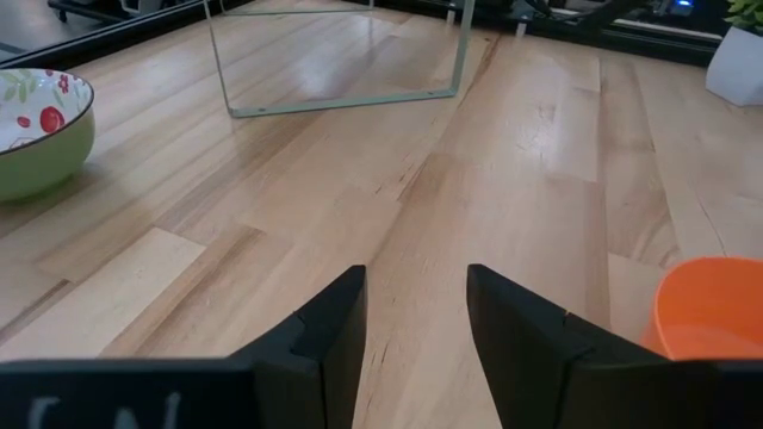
**Question:** Is the bowl seen at (45, 95) inside 0.2 metres of the manipulator's finger tips?
**Answer:** no

